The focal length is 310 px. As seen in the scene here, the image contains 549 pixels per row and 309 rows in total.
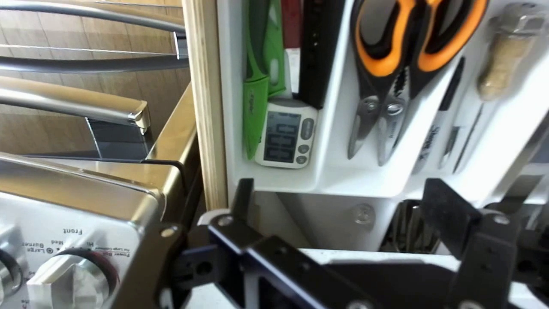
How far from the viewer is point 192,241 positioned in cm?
11.2

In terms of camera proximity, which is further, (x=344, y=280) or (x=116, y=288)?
(x=116, y=288)

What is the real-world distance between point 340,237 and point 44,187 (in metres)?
0.317

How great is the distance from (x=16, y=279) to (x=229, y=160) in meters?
0.181

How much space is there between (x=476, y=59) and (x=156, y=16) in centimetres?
49.2

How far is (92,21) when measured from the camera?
0.565 metres

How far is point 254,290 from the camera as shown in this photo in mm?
98

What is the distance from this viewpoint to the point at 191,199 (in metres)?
0.318

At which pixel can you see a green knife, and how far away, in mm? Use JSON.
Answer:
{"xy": [256, 116], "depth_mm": 310}

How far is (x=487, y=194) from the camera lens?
1.099ft

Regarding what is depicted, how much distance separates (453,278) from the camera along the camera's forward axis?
0.256 ft

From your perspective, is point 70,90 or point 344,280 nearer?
point 344,280

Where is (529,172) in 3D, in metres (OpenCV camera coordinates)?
(0.263, 0.018, 0.327)

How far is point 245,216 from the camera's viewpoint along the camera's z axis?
0.414 ft

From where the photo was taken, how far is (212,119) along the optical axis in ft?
0.775

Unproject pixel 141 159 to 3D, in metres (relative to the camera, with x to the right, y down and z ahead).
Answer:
(-0.138, 0.004, 0.322)

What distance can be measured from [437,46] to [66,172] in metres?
0.291

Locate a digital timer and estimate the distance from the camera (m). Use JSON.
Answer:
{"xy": [286, 135], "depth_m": 0.326}

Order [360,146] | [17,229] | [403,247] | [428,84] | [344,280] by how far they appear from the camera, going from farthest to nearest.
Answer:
[403,247] > [360,146] > [428,84] > [17,229] > [344,280]
